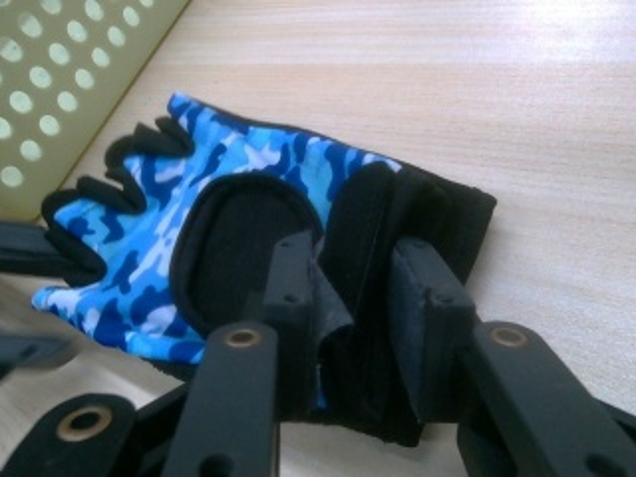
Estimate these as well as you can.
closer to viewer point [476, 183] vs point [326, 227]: point [326, 227]
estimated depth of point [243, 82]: 202 millimetres
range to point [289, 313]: 70 millimetres
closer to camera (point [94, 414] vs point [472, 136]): point [94, 414]
